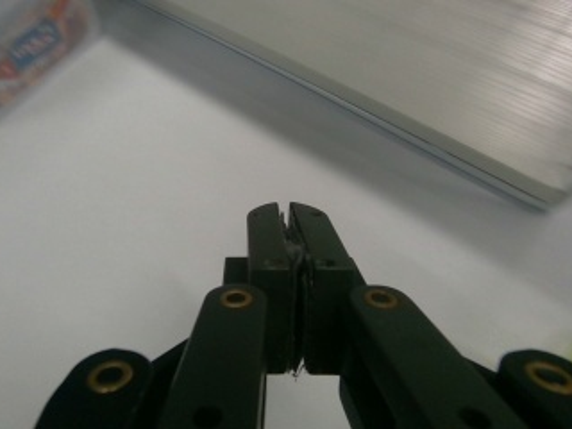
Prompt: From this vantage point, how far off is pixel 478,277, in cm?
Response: 18.0

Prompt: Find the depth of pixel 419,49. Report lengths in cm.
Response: 23.4

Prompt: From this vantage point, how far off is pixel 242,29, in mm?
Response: 238

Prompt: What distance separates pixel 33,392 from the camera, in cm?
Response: 14.7

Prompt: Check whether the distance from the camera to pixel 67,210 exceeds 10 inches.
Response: nope

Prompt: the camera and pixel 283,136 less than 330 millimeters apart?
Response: yep

